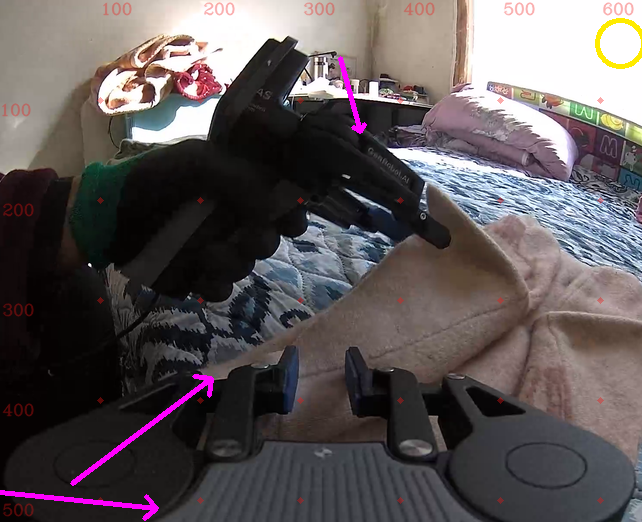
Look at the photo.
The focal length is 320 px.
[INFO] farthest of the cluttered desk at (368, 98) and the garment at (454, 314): The cluttered desk
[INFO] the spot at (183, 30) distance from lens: 127.0 centimeters
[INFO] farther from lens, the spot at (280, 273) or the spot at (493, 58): The spot at (493, 58)
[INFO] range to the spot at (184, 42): 110.5 centimeters
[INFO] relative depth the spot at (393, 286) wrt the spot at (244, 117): 3.7 centimeters
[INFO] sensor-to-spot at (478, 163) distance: 103.7 centimeters
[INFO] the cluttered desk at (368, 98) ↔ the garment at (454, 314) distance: 160.6 centimeters
